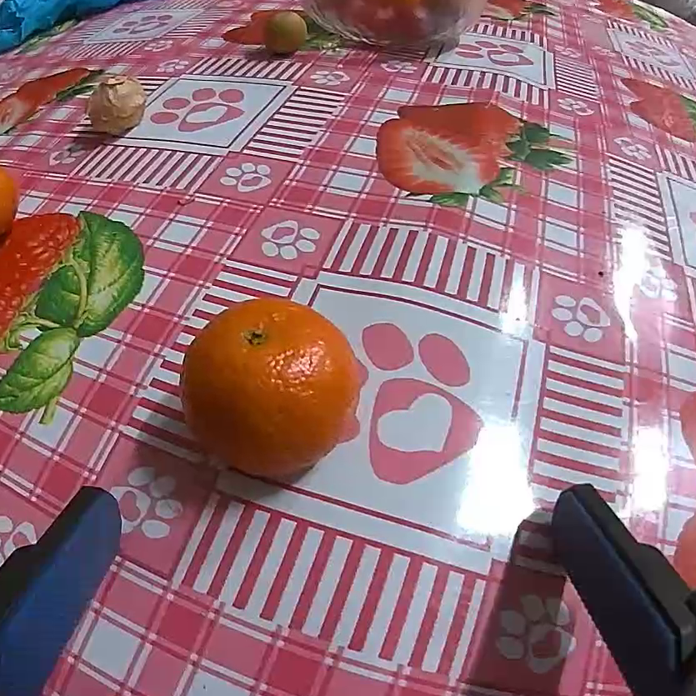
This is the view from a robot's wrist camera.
Question: Making a collage where they overlap and the real depth order is kept, which of the brown round fruit at 284,35 or the orange at 270,381 goes in front?
A: the orange
B: the brown round fruit
Answer: A

Question: If this image were a map with north pointing up, which of the orange at 270,381 or the brown round fruit at 284,35 would lie further north?
A: the orange
B: the brown round fruit
Answer: B

